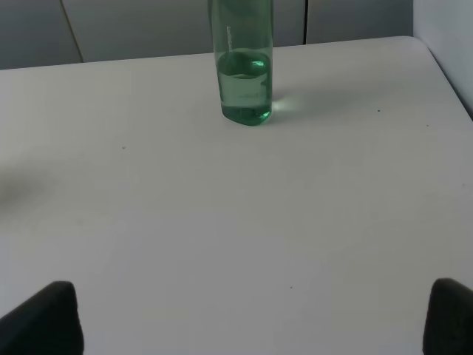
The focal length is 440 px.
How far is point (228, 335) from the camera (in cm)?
37.5
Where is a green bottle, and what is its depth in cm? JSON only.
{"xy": [240, 22], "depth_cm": 45.4}
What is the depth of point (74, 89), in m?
0.627
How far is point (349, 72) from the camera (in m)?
0.613
